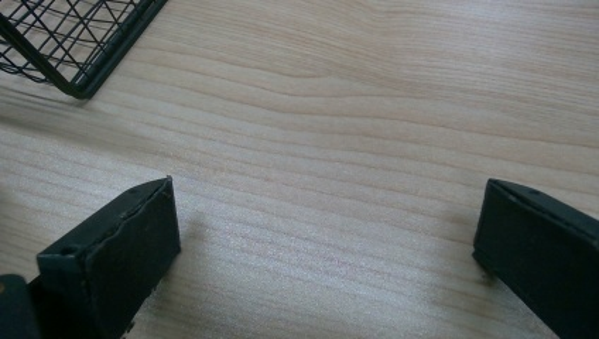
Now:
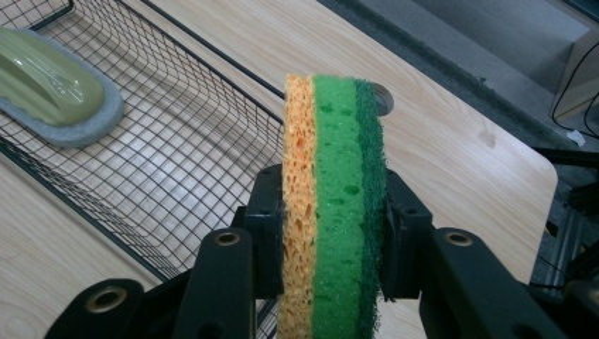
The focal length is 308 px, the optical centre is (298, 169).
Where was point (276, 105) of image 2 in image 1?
out of view
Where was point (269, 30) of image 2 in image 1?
out of view
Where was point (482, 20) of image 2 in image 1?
out of view
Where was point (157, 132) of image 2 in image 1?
out of view
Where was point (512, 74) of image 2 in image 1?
out of view
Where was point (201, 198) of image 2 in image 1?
out of view
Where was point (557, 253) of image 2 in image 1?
out of view
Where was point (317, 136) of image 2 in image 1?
out of view
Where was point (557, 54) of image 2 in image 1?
out of view
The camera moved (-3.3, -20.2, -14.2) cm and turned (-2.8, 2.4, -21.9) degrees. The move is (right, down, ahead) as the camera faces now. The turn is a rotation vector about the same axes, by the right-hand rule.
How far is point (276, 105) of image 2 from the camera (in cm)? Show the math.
In image 1: out of view, so can't triangulate
Depth ≈ 34.7 cm
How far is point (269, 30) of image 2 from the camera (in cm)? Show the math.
In image 1: out of view, so can't triangulate
Depth ≈ 38.6 cm
